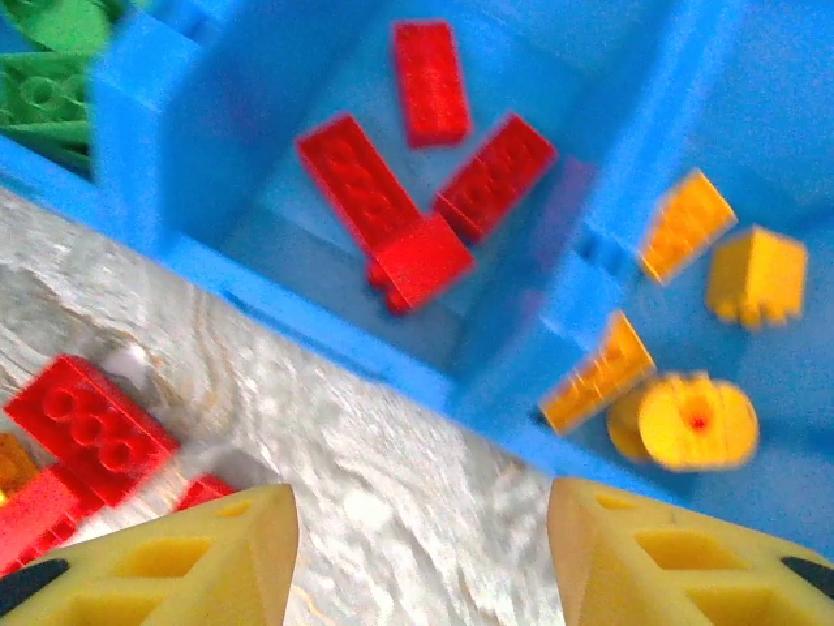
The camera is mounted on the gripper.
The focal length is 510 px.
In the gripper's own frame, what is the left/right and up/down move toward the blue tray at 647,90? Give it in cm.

8.0 centimetres to the right; 6.7 centimetres up.

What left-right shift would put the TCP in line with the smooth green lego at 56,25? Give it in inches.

6.4 inches to the left.

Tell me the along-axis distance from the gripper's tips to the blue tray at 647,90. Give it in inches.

4.9 inches.

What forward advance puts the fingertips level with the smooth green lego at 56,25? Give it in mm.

192 millimetres.

